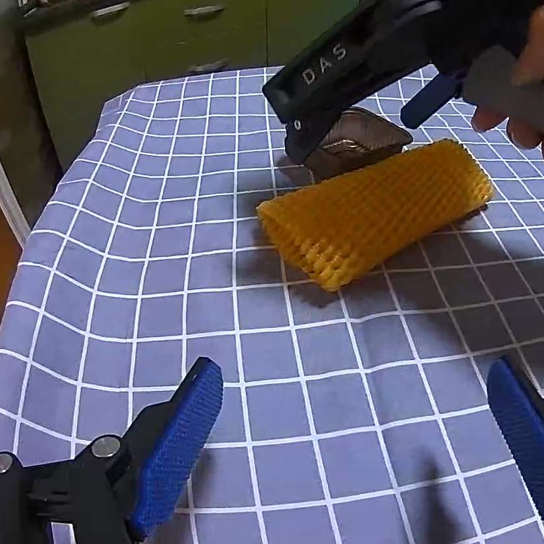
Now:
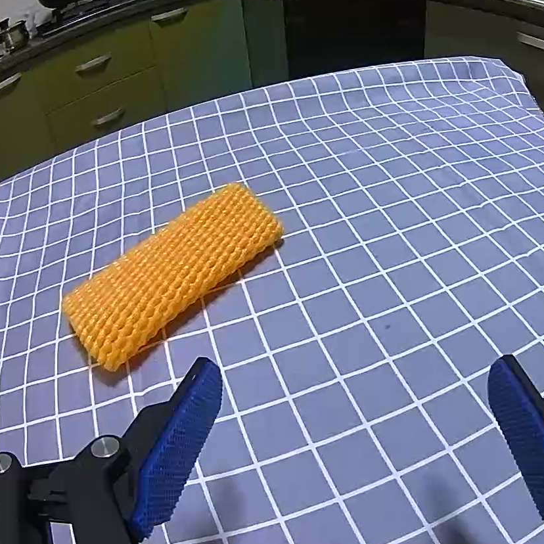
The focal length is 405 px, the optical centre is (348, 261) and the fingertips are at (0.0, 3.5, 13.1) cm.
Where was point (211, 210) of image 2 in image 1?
[426, 159]
